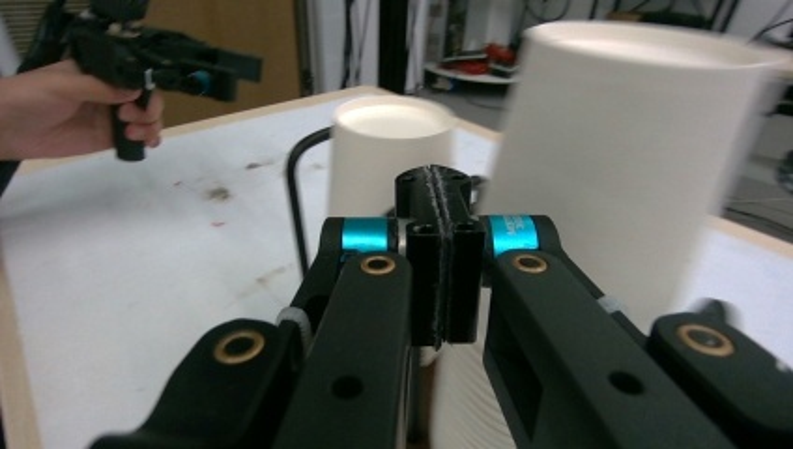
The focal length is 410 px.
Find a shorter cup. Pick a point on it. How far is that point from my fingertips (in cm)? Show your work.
Where the fingertips would meet: pixel (428, 247), depth ≈ 11.2 cm
Shorter cup: pixel (393, 156), depth ≈ 17.3 cm
Ahead = object depth - fingertip depth = 17.3 - 11.2 = 6.1 cm
Right of the fingertips ≈ -1.0 cm
Down from the fingertips ≈ -3.5 cm
Total distance = √(ahead² + right² + down²) = √(6.1² + (-1.0)² + (-3.5)²) = 7.1 cm
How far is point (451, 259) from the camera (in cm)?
8.3
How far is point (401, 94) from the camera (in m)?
1.570
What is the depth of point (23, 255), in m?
0.324
